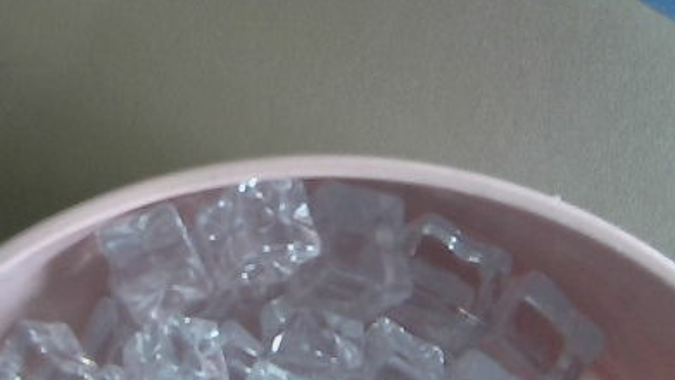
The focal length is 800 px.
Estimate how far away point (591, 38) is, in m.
0.223
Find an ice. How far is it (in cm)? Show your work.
Location: (159, 278)
Edges: (110, 284), (194, 248)
Span in the image = √((194 - 110)² + (284 - 248)²) = 91 px
Actual span ≈ 2.1 cm
Depth = focal length · actual span / span in the image = 800 · 2.1 / 91 = 18.5 cm
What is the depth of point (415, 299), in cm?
18.3
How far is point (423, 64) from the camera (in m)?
0.225
